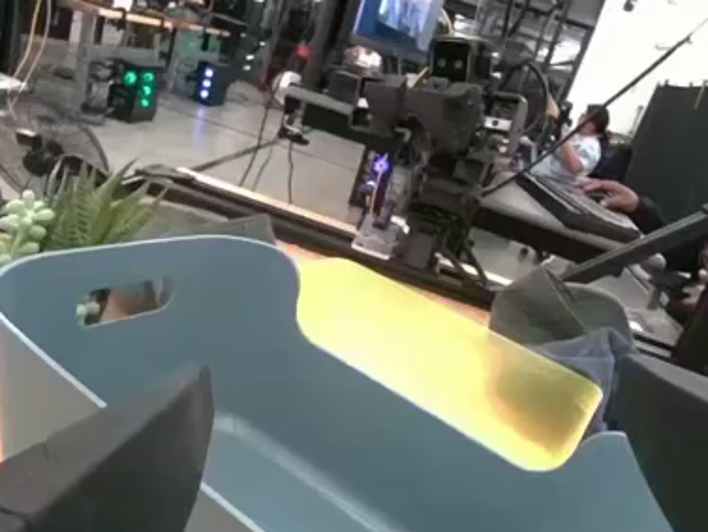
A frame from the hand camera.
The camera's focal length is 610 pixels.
Let me know the depth of the spot at pixel 6,98. Use a full sentence. From the lens, the spot at pixel 6,98 is about 4.356 m away.
is the camera less than 0.7 m away from the spot at pixel 226,339
Yes or no? yes
I'd like to know the distance between the spot at pixel 686,237 and the spot at pixel 6,98. Use a full sentence. A string stretched from the spot at pixel 686,237 to the spot at pixel 6,98 would measure 4.791 m.
